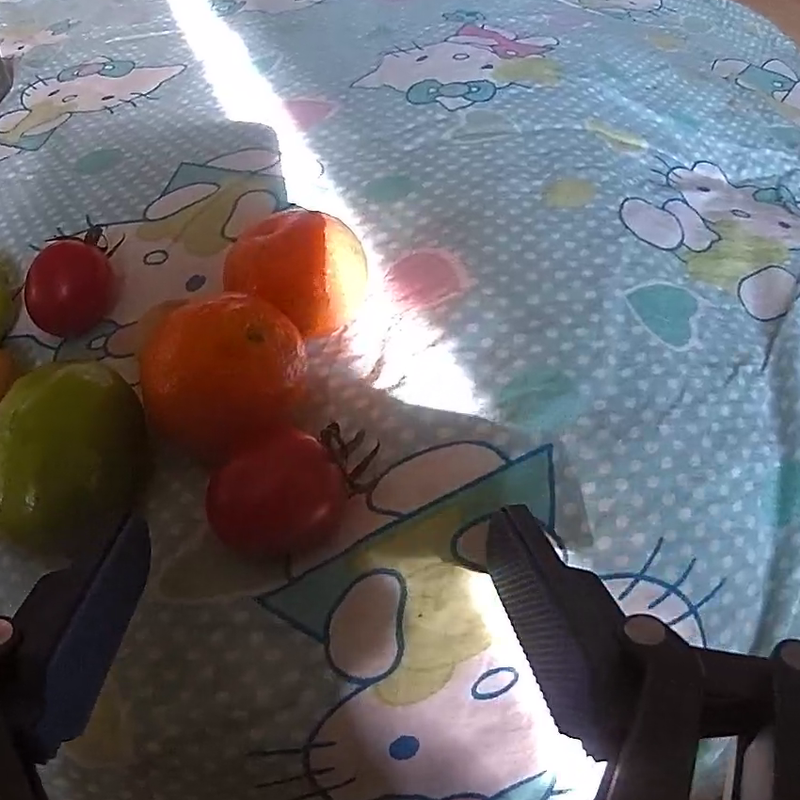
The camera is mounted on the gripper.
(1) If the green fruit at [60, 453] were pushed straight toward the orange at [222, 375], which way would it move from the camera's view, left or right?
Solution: Right
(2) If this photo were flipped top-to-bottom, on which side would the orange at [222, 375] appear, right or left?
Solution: Left
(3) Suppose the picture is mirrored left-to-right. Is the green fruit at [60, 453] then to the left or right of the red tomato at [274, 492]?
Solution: Right
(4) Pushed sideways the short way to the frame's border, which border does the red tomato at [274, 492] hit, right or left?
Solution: Left
